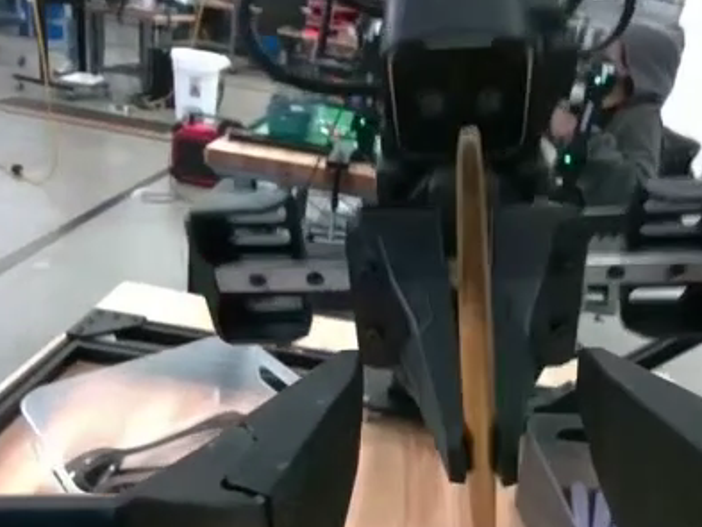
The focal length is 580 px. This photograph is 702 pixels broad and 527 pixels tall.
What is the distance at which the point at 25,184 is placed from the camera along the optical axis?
3.615 meters

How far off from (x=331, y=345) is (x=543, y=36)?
0.581 m

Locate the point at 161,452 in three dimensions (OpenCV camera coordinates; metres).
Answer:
(-0.163, 0.166, 0.524)

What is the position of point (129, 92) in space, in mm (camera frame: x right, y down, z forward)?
(-1978, -1550, 5534)

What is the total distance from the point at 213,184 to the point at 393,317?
12.353 ft

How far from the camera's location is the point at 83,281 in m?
2.660

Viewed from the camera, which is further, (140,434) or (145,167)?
(145,167)

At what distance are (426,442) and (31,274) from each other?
252.9 centimetres

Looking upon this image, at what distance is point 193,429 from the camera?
0.555m

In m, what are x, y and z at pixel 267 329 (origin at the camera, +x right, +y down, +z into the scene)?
(-0.031, 0.025, 0.222)

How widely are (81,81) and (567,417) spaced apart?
18.752 feet

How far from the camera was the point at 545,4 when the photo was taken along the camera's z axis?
0.178 metres

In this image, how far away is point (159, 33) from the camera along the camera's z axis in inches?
213.23

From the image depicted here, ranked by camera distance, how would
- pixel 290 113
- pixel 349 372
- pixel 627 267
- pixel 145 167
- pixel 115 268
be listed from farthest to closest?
pixel 145 167 > pixel 115 268 > pixel 290 113 > pixel 627 267 > pixel 349 372

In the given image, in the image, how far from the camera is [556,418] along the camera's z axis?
54.9 cm

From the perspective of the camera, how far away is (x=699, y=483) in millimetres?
63

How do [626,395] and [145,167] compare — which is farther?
[145,167]

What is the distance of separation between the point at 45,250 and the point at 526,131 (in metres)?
3.076

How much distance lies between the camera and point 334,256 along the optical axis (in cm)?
20.4

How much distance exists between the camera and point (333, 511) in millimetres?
83

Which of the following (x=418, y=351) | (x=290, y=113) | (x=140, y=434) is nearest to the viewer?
(x=418, y=351)

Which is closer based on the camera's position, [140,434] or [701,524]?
[701,524]

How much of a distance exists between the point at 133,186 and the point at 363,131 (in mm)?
2547
